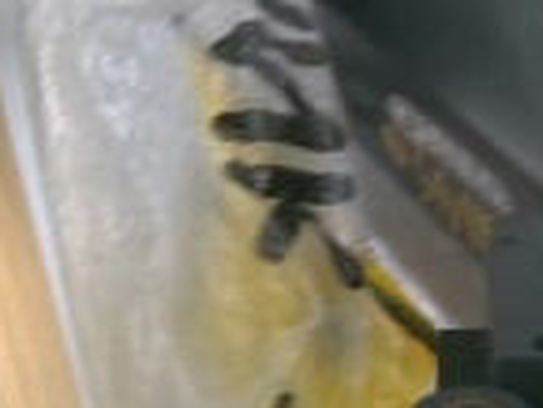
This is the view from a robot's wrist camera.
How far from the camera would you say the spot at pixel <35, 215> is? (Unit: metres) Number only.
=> 0.269
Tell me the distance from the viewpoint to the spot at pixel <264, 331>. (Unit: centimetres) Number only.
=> 15.9
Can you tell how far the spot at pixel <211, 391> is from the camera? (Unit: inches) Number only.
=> 6.2
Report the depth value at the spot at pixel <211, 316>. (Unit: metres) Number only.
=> 0.166
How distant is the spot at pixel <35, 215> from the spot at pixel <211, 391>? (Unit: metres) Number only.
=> 0.129
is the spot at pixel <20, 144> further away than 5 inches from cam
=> Yes
